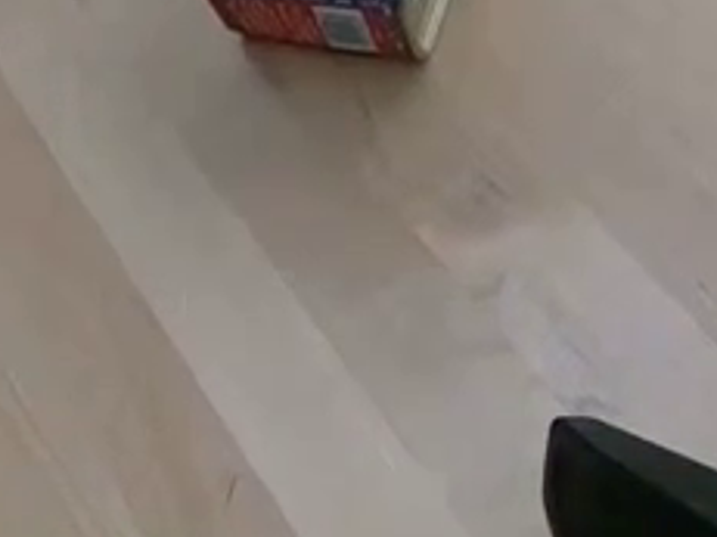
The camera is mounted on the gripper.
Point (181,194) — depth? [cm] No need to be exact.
39 centimetres
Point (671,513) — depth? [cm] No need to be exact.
9 centimetres
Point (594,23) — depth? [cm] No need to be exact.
37 centimetres
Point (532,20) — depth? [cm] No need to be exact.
37 centimetres
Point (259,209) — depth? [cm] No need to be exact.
38 centimetres
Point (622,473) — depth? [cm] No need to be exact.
10 centimetres
